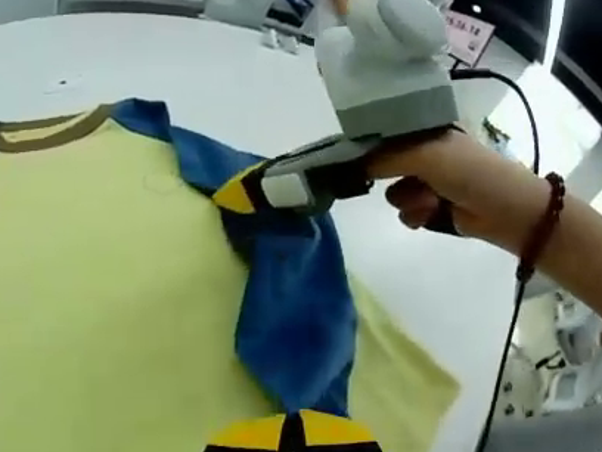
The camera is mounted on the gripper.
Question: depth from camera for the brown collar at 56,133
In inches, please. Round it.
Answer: 8 in

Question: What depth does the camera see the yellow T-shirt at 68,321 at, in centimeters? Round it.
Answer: 13 cm

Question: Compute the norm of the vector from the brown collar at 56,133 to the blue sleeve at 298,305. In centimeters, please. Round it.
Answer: 26 cm

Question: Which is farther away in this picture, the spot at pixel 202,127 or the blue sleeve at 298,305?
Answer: The spot at pixel 202,127

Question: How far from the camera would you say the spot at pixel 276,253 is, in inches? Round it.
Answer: 9 in

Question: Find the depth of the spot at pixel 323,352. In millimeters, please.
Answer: 171 mm

